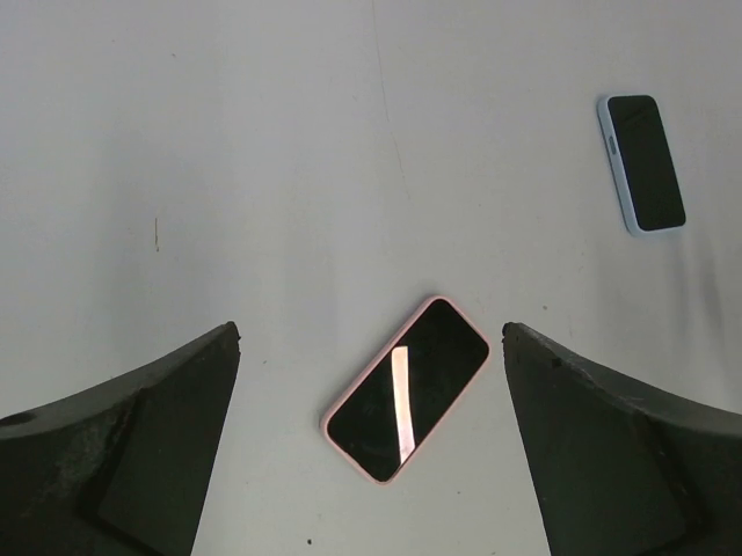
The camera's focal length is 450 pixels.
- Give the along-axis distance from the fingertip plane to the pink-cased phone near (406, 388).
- ~0.088 metres
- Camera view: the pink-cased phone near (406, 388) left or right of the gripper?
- right
